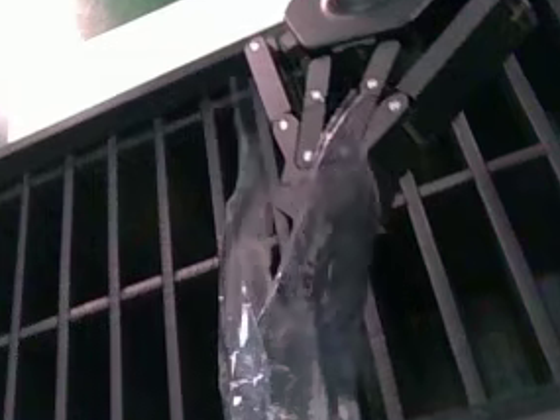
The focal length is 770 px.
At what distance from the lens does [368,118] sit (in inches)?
10.67

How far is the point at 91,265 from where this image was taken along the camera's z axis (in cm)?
53.6

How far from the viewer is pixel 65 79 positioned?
861mm

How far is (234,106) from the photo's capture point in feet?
1.85

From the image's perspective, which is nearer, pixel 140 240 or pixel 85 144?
pixel 140 240

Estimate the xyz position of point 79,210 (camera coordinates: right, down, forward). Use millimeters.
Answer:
(-148, 1, 564)

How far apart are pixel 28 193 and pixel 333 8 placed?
14.34 inches

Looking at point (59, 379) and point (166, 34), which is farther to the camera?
point (166, 34)

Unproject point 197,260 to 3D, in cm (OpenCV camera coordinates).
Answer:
(-5.4, 3.3, 50.3)

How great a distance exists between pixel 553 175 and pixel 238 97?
22.9 centimetres

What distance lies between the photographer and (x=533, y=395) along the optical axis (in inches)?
13.17

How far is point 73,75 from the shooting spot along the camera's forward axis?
86.3 centimetres

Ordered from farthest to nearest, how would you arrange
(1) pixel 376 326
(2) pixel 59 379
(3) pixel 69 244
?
(3) pixel 69 244 > (2) pixel 59 379 > (1) pixel 376 326

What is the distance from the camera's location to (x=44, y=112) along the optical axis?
0.83m

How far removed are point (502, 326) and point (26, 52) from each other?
2.29 m

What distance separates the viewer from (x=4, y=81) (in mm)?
2412

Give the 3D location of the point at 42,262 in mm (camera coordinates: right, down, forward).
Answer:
(-176, 38, 557)

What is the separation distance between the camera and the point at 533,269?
0.48 metres

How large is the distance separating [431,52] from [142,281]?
0.900 feet

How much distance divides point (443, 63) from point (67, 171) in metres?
0.38

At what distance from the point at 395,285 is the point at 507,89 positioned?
13.5 centimetres

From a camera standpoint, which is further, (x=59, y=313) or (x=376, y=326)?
(x=59, y=313)

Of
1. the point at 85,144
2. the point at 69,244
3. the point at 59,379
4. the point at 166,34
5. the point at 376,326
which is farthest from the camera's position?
the point at 166,34
